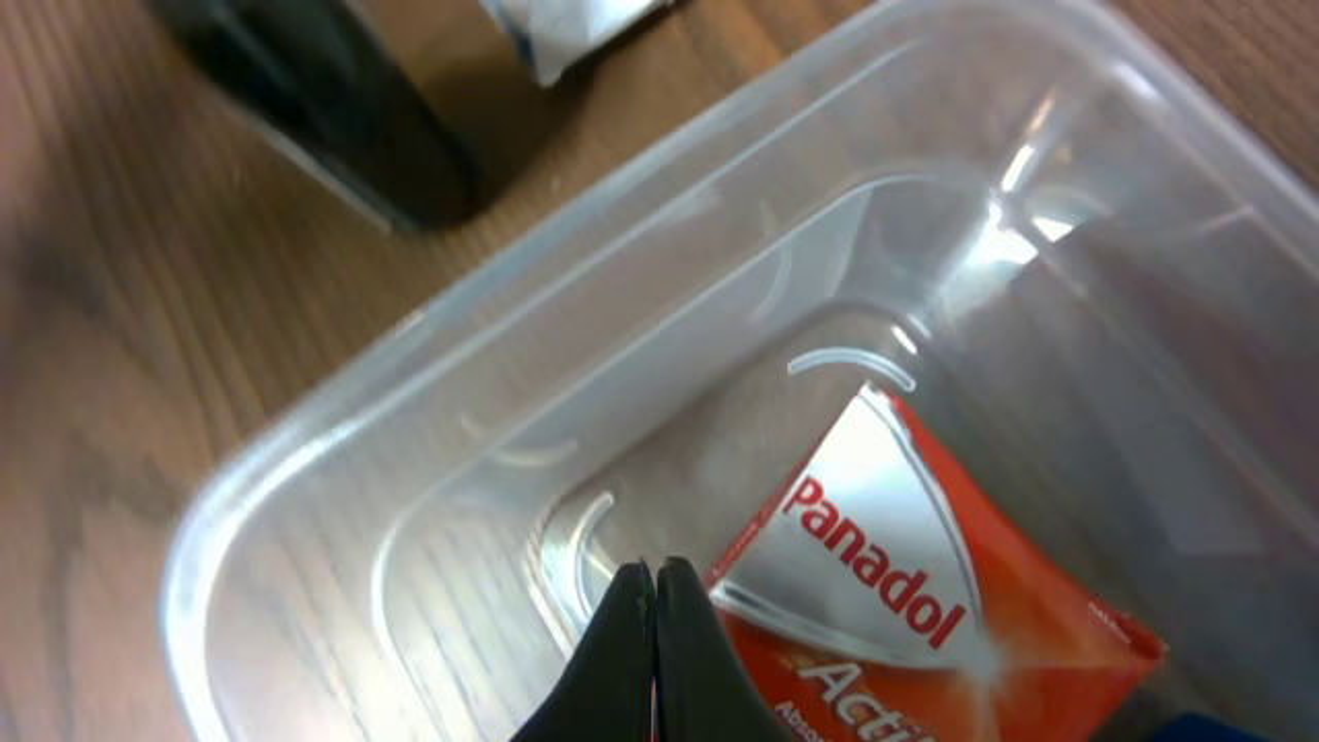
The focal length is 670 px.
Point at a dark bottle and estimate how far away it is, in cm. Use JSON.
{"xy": [291, 52], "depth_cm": 12.3}
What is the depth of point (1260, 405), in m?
0.154
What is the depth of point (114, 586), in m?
0.183
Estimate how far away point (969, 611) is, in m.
0.128
